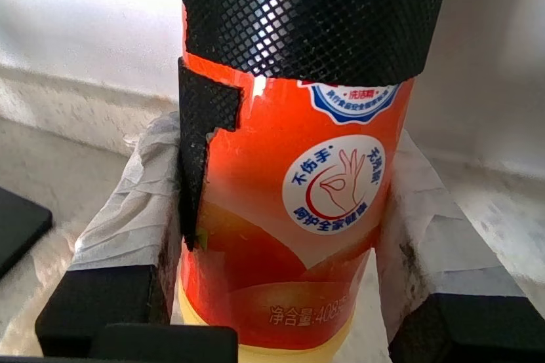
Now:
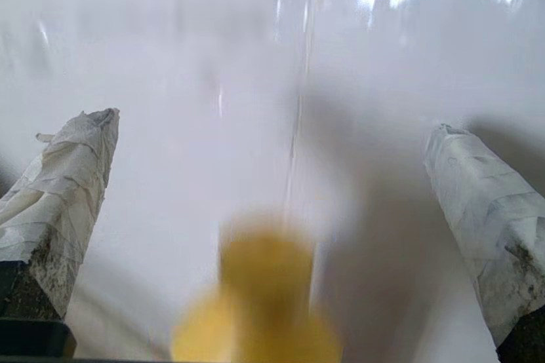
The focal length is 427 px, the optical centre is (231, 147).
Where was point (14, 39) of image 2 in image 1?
out of view
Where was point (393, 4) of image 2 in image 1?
out of view
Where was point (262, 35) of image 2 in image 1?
out of view
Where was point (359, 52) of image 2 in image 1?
out of view
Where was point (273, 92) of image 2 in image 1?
out of view
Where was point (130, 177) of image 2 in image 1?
out of view
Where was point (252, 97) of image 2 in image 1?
out of view
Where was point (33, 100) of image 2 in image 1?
out of view
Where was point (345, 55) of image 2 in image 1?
out of view
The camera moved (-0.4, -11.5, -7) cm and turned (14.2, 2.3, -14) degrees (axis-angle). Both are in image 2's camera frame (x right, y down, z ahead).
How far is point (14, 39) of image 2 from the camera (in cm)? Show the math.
In image 1: out of view, so can't triangulate
Depth ≈ 30.7 cm
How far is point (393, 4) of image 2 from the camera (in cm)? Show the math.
In image 1: out of view, so can't triangulate
Depth ≈ 15.5 cm
